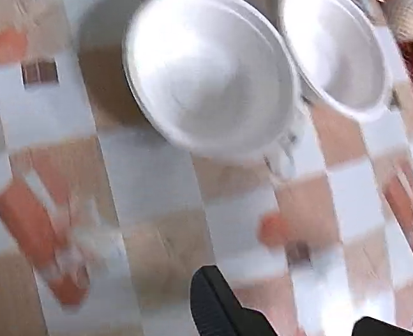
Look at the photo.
how far apart the spot at column 248, row 80 and the spot at column 245, row 66
Use cm. Reply in plain English.
Answer:
The distance from the spot at column 248, row 80 to the spot at column 245, row 66 is 1.1 centimeters.
how far apart the spot at column 340, row 65 and the spot at column 219, row 264
Use cm. Reply in plain English.
Answer:
The distance from the spot at column 340, row 65 to the spot at column 219, row 264 is 22.4 centimeters.
how far apart the spot at column 161, row 230 and the spot at column 250, row 226
Use cm. Reply in plain English.
Answer:
The distance from the spot at column 161, row 230 to the spot at column 250, row 226 is 7.1 centimeters.
